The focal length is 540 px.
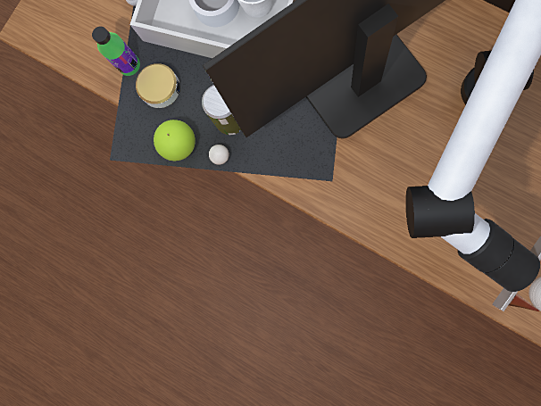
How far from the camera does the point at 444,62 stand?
41.83 inches

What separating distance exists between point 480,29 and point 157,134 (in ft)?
2.20

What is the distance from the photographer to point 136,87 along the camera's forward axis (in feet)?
3.58

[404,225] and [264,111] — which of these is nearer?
[264,111]

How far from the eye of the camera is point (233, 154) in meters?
1.08

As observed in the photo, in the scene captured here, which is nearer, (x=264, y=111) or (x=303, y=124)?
(x=264, y=111)

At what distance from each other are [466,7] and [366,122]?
1.020 ft

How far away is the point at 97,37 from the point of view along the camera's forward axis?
990 mm

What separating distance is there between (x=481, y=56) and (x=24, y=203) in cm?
147.2

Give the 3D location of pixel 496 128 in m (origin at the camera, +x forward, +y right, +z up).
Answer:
(0.674, 0.285, 0.094)

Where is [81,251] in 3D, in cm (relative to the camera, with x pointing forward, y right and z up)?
(173.2, -60.8, -15.5)

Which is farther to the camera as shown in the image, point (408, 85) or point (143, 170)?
point (143, 170)

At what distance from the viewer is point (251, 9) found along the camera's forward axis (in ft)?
3.46

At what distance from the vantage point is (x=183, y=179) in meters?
1.73

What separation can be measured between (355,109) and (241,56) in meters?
0.44

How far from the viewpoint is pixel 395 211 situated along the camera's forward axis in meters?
1.03

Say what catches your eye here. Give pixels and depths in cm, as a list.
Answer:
- bottle (116, 51): 102.7 cm
- monitor (321, 53): 82.0 cm
- ball (219, 154): 104.6 cm
- can (157, 86): 108.3 cm

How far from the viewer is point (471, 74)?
1.02 m
